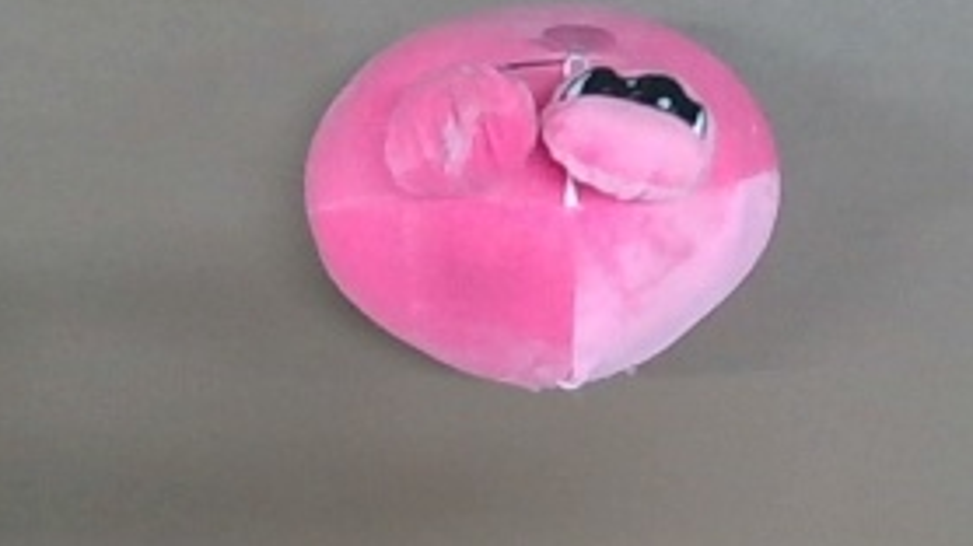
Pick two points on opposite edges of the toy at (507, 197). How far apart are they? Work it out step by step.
Actual size ≈ 18.1 cm
Edges: (309, 197), (778, 197)
Apparent size = 778 - 309 = 469 px
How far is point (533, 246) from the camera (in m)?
0.471
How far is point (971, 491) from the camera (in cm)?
64.1
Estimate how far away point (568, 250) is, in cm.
47.1
